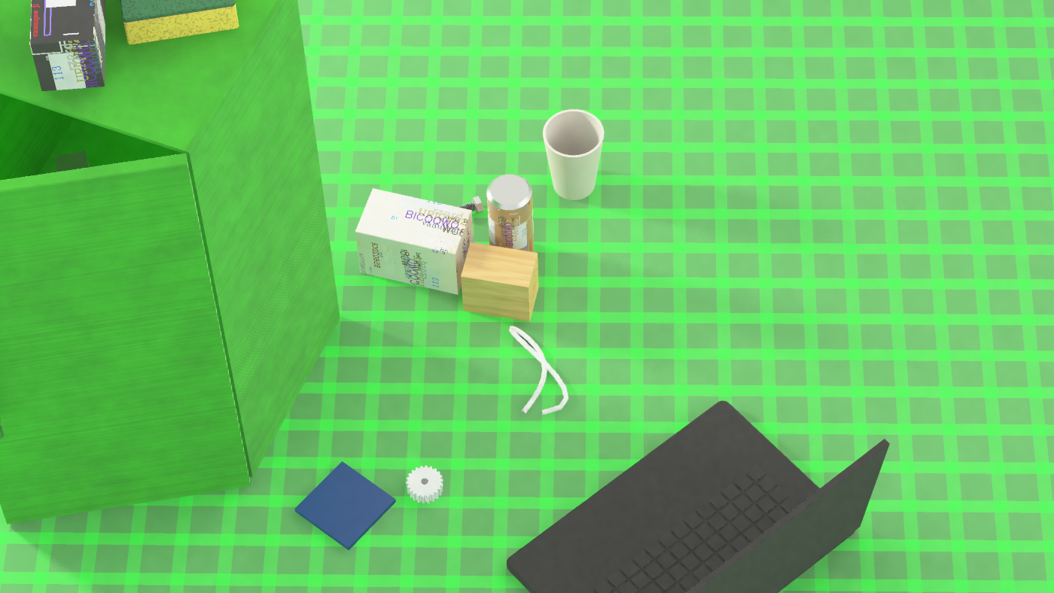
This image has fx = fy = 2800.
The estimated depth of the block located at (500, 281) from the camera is 326 cm.
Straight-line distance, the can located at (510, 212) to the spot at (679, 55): 42 cm.
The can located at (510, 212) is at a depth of 325 cm.
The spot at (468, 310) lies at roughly 332 cm from the camera.
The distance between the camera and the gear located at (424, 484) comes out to 318 cm.
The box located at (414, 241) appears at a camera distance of 328 cm.
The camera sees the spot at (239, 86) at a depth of 277 cm.
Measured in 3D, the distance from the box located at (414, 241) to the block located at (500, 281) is 11 cm.
